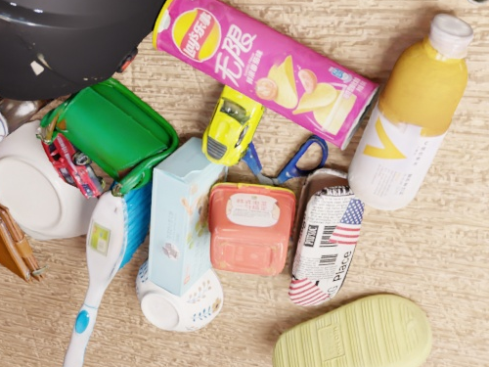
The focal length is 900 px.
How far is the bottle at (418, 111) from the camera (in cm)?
80.3
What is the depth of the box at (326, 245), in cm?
92.8
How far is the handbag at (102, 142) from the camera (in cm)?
96.7
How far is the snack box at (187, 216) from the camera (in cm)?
99.7
